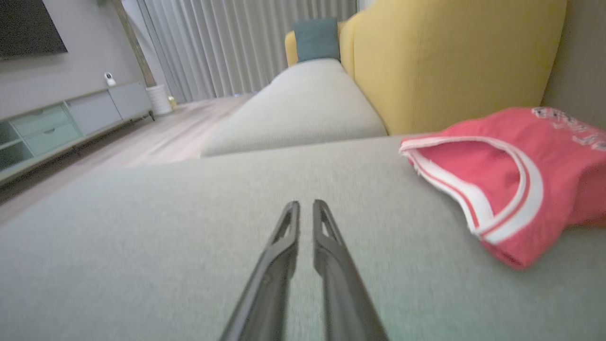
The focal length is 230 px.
[INFO] the point at (392, 306) depth value (centimeters): 17.1
[INFO] lens-to-low cabinet seen at (62, 123) distance (centimeters): 182.8
[INFO] the point at (102, 237)/the red jersey seen at (511, 180) farther from lens: point at (102, 237)
[INFO] line length the red jersey seen at (511, 180) to the low cabinet seen at (62, 123) (centimeters): 275.7
[INFO] the point at (322, 166) camera range (centimeters): 35.4
[INFO] more distant of the point at (298, 50) / the point at (145, 271): point at (298, 50)
[INFO] the point at (517, 114) z distance from camera (centimeters): 26.1
[INFO] the point at (314, 193) camera range (centimeters): 29.2
